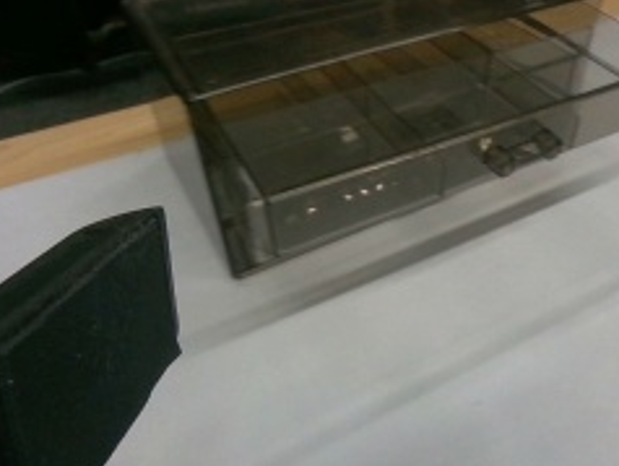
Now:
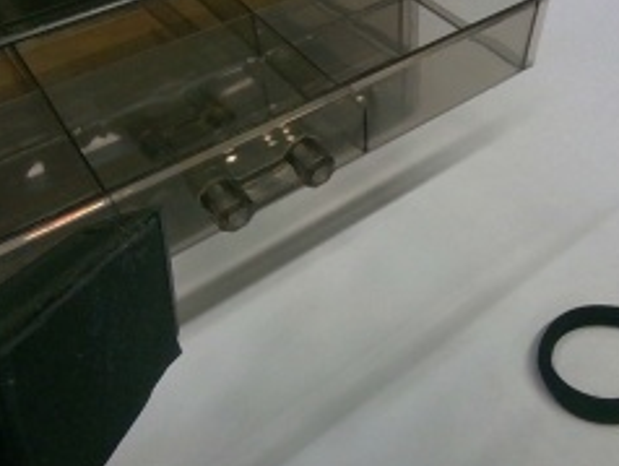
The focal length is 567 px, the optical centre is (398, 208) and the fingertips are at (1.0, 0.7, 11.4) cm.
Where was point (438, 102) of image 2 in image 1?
[596, 132]
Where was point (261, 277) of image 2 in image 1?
[460, 244]
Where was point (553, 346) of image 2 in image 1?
out of view
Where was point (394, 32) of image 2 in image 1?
[563, 82]
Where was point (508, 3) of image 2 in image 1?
out of view
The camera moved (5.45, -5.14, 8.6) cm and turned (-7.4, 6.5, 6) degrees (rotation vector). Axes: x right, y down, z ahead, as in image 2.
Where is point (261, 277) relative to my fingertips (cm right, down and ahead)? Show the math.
In image 1: (460, 244)
Lens distortion: small
Without the rotation = (460, 244) rotated by (7.4, -6.5, -6) degrees = (395, 167)
Shift in x = 395 - 261 = 134 px
Pixels from centre = 395 - 398 = -3 px
Depth = (focal length · move right - pixels from centre · move ahead) / shift = (567 · 5.45 - (-3) · 8.6) / 134 = (3090.15 - (-25.8)) / 134 = 3115.95 / 134 = 23.3 cm
Right of the camera = (x - centre x) · depth / focal length = (261 - 398) · 23.3 / 567 = -5.6 cm
Down from the camera = (y - centre y) · depth / focal length = (277 - 208) · 23.3 / 567 = 2.8 cm
Offset = (right, down, depth) - fingertips = (-5.6, 2.8, 23.3) - (1.0, 0.7, 11.4) = (-6.6, 2.1, 11.9) cm
Is that point where the fingertips would close? no
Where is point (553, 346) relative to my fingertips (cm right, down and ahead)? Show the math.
In image 1: out of view, so can't triangulate
Estimated depth ≈ 20.8 cm
Right of the camera = (x - centre x) · depth / focal length = (553 - 398) · 20.8 / 567 = 5.7 cm
Down from the camera = (y - centre y) · depth / focal length = (346 - 208) · 20.8 / 567 = 5.1 cm
Offset = (right, down, depth) - fingertips = (5.7, 5.1, 20.8) - (1.0, 0.7, 11.4) = (4.7, 4.4, 9.4) cm
Is that point where the fingertips would close? no
